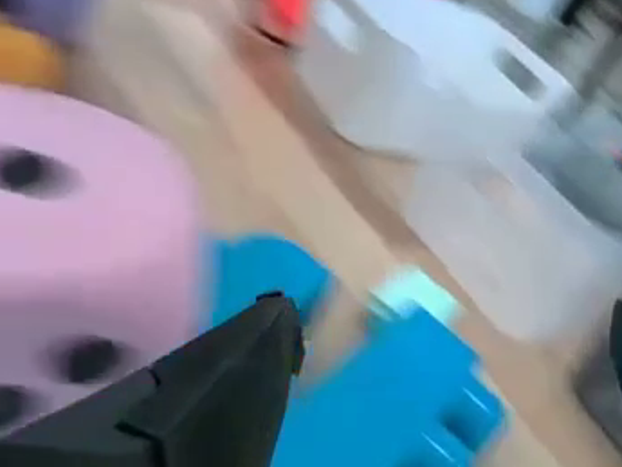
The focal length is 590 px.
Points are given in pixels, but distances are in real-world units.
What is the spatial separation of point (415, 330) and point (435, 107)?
0.666 feet

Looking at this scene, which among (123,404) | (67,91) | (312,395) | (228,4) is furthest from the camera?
(228,4)

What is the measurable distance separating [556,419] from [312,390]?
5.71 inches

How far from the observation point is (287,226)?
1.009ft

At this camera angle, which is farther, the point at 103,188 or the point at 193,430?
the point at 103,188

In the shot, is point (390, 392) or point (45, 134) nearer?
point (45, 134)

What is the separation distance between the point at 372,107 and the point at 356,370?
22.4 cm

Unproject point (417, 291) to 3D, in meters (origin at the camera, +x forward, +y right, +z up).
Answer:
(0.277, 0.051, -0.028)

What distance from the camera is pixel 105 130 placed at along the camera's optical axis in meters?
0.172

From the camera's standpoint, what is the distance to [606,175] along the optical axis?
42.5 centimetres

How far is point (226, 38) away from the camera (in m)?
0.459

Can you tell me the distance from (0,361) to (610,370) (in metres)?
0.249

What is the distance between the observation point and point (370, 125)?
39.2 cm

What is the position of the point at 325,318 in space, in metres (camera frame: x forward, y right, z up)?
(0.266, 0.007, -0.038)

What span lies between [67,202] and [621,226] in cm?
40.2

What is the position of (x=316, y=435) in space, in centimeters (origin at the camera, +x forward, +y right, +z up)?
(17.7, 0.2, -6.0)

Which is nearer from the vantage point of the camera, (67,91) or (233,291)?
(233,291)

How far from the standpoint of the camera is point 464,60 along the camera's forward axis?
53.2 cm

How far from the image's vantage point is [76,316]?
132 mm

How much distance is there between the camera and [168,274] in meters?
0.146

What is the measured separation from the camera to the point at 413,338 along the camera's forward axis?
225mm

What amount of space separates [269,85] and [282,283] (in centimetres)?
23.8

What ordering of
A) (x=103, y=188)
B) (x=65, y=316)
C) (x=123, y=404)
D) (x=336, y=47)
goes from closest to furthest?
(x=123, y=404), (x=65, y=316), (x=103, y=188), (x=336, y=47)
